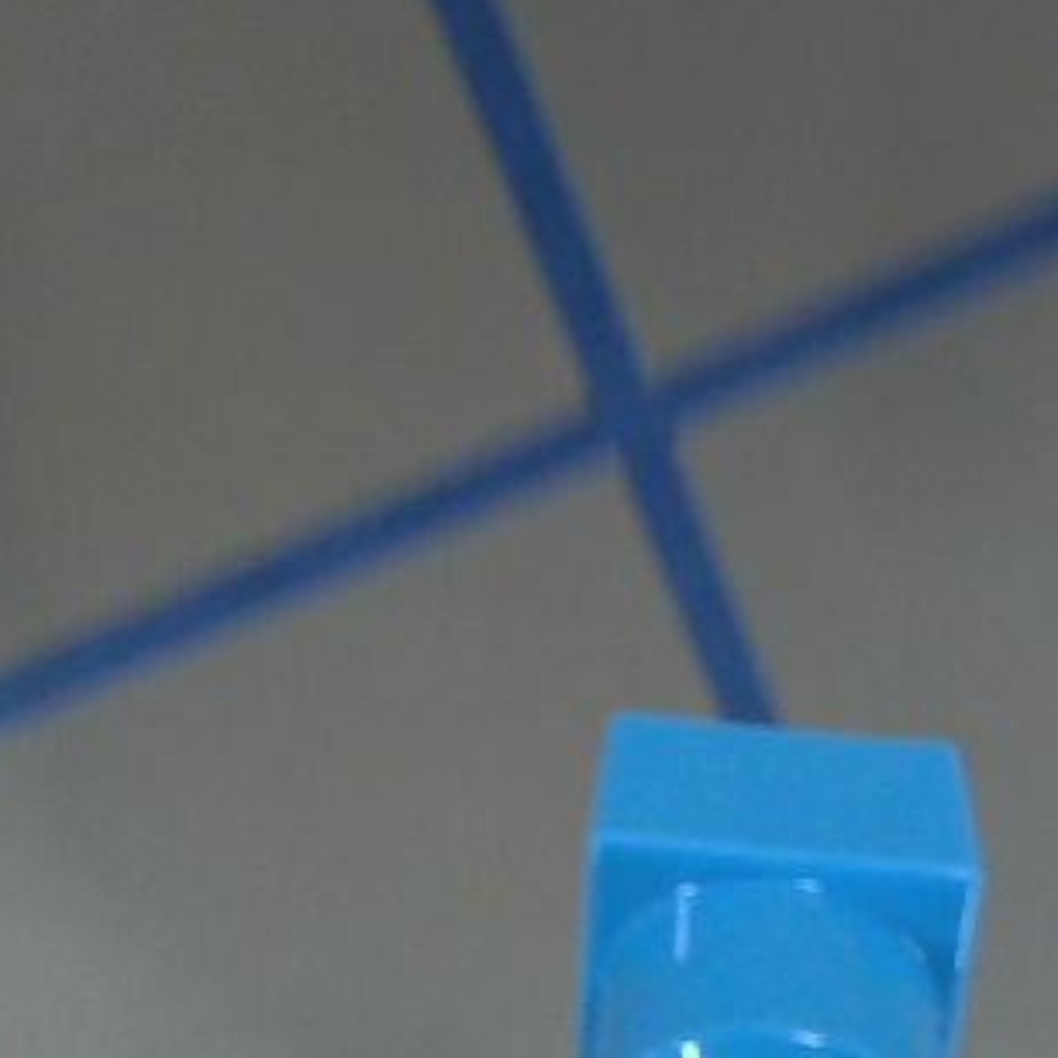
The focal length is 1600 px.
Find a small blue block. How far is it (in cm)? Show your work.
Position in the image: (780, 873)
Opposite edges: (585, 980), (960, 996)
Span in the image = √((960 − 585)² + (996 − 980)²) = 375 px
True span ≈ 3.3 cm
Distance = focal length × true span ÷ span in the image = 1600 × 3.3 ÷ 375 = 14.1 cm
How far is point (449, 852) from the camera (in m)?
0.295
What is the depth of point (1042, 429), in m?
0.287
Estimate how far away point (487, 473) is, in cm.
27.7
